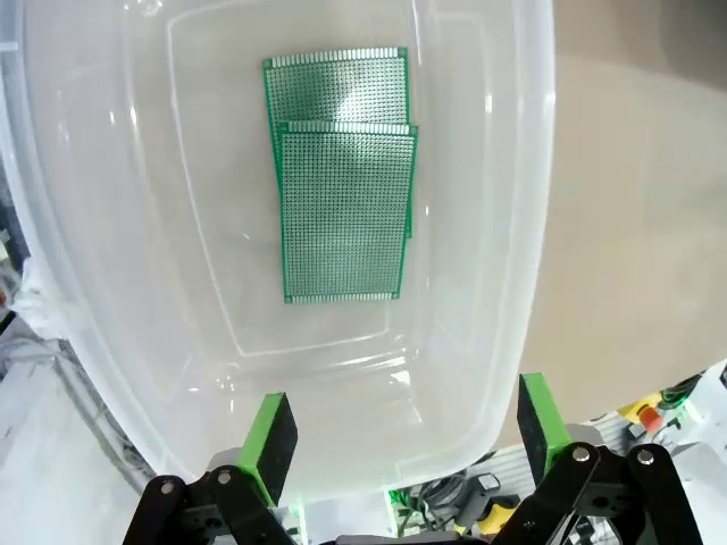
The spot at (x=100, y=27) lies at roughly 16 cm from the camera.
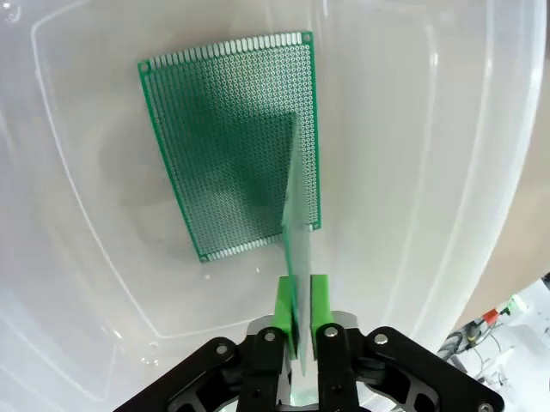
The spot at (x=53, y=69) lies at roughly 11 cm from the camera.
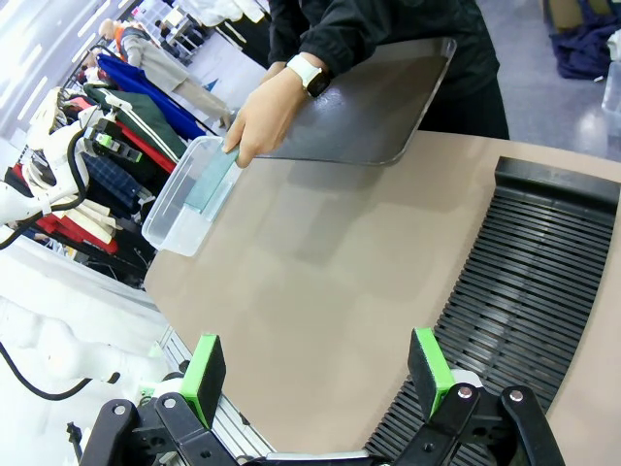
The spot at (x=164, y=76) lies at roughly 219 cm from the camera.
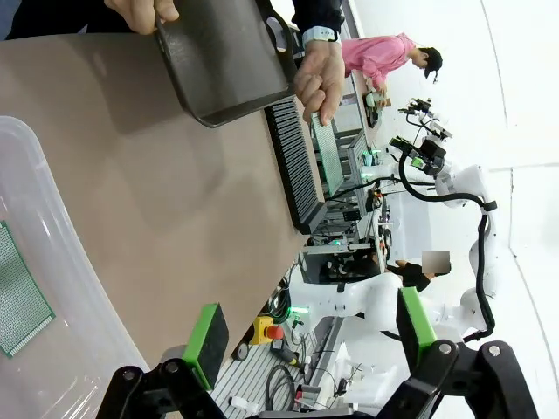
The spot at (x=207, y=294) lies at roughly 54 cm from the camera.
